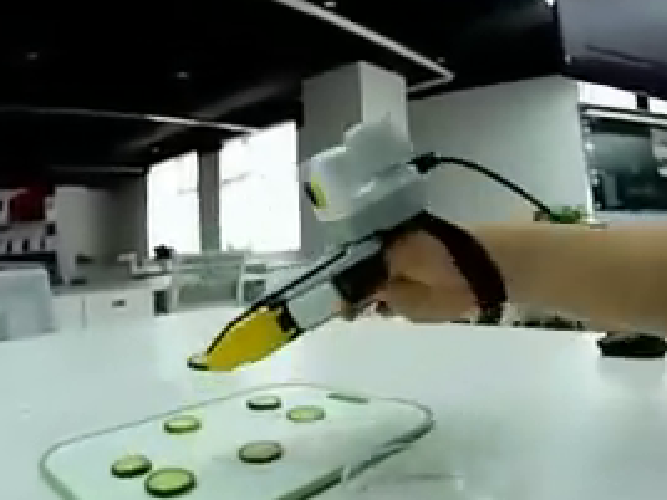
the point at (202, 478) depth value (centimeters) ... 30.8
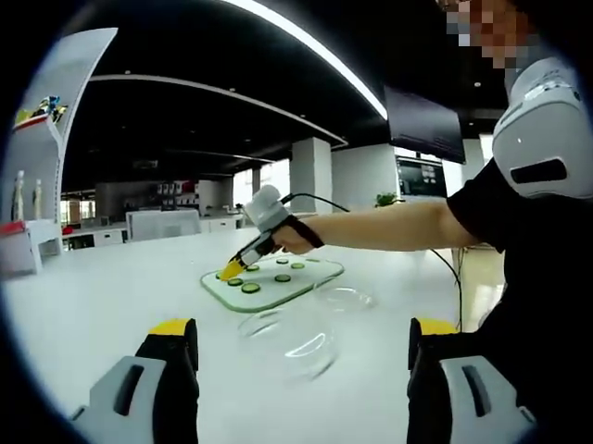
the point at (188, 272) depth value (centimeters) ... 40.2
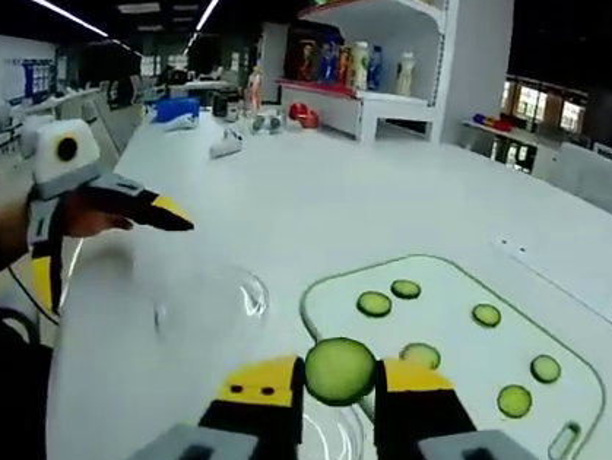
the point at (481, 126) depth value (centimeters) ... 224.1
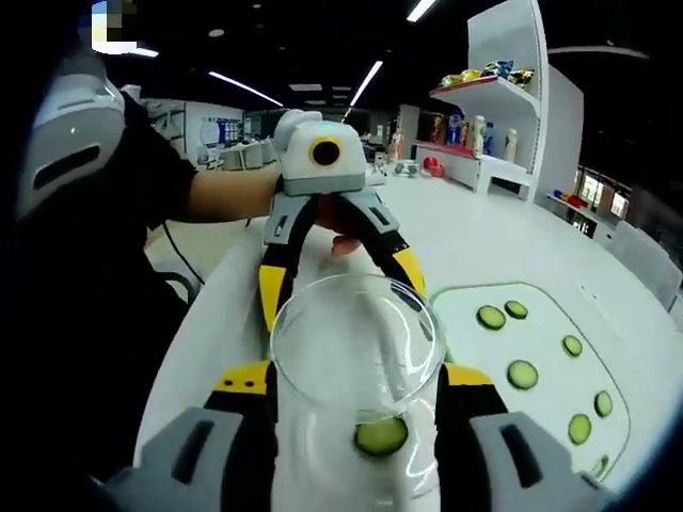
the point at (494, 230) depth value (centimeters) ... 43.3
